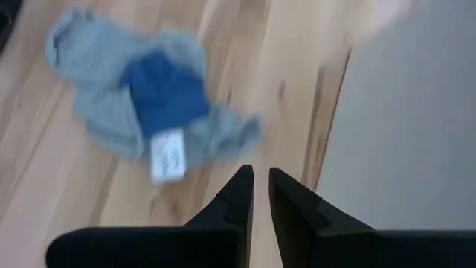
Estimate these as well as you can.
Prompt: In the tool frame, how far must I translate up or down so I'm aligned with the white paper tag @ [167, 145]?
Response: It's 4.8 cm down.

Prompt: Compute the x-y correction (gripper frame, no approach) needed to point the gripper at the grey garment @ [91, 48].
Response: Jog 17.6 cm left and 5.3 cm up.

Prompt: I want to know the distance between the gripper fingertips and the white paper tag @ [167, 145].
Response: About 17.9 cm.

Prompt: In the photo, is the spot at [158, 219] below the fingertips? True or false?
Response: True.

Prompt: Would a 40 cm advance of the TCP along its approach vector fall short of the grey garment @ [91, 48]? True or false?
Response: false

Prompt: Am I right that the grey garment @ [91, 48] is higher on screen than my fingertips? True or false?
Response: True.

